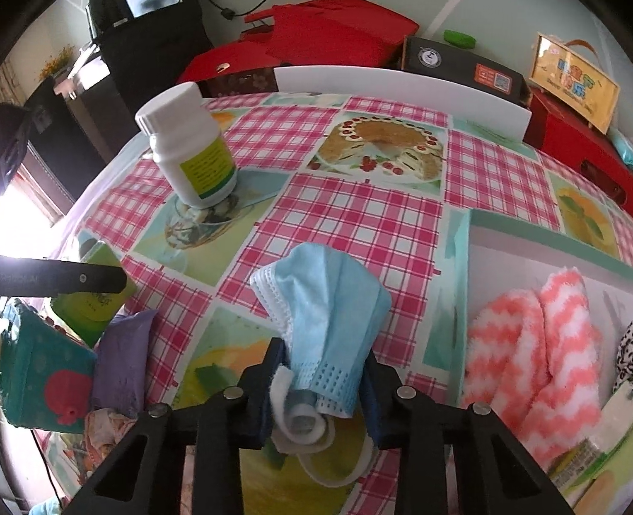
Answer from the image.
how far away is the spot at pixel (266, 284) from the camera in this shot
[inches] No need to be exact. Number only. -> 5
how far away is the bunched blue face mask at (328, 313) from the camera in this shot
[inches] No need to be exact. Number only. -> 4
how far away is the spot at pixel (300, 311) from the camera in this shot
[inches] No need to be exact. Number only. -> 4
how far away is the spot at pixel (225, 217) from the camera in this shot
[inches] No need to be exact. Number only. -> 8
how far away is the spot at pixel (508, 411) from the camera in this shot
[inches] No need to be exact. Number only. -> 3
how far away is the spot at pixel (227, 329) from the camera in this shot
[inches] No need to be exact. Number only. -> 5
